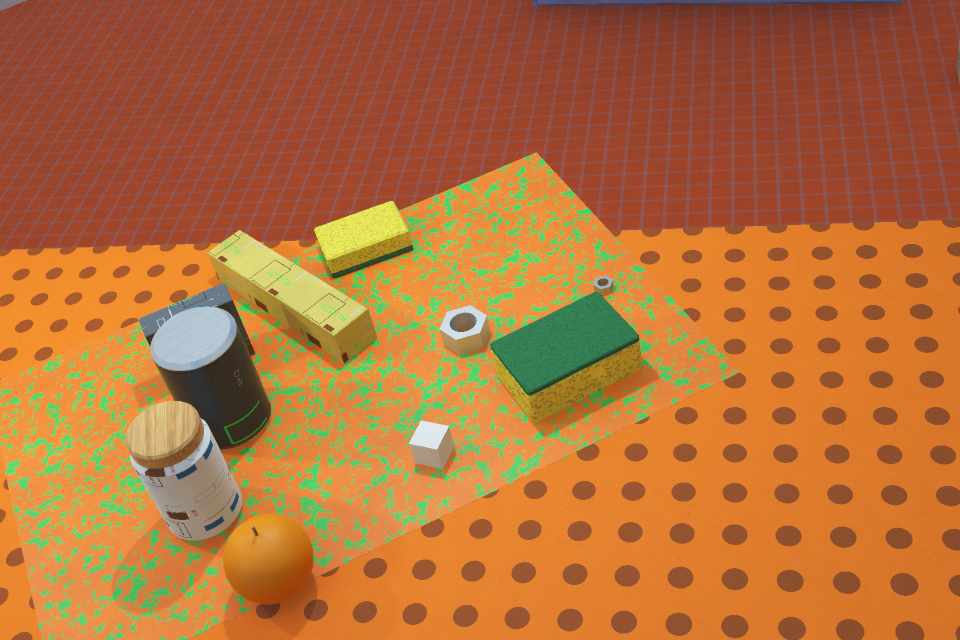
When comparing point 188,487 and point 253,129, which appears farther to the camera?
point 253,129

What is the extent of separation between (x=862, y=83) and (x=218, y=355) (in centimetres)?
194.7

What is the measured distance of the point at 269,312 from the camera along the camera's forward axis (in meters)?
1.176

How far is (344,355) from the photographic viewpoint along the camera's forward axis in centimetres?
110.8

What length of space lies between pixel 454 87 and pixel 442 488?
6.377ft

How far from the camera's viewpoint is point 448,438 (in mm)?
1006

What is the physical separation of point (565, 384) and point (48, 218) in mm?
2009

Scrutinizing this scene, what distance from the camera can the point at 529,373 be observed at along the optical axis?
1009 millimetres

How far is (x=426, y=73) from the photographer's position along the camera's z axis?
2.875 meters

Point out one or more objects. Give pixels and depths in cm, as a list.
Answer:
- nut (462, 322): 111.3 cm
- box (293, 296): 113.3 cm

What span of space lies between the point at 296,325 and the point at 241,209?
152.9 cm

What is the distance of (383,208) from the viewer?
1.223 metres

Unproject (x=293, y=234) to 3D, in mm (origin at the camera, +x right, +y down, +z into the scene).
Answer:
(-387, -177, 2521)

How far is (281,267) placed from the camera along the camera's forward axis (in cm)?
116.7

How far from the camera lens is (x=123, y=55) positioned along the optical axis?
3.183 meters

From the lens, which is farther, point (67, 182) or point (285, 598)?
point (67, 182)

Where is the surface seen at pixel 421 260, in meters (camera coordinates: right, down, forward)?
(-0.058, -0.059, 1.198)

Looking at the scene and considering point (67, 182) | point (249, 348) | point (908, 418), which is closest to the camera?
point (908, 418)
